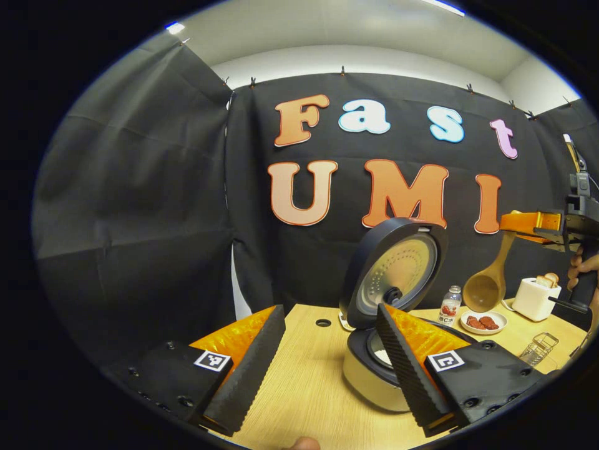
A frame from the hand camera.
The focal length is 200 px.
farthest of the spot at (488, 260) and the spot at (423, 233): spot at (488, 260)
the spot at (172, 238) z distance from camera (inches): 24.9
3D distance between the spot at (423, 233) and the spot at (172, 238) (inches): 30.2
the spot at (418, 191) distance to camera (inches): 27.3
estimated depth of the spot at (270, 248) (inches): 39.2
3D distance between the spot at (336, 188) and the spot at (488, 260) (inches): 32.7
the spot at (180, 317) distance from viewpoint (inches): 23.9
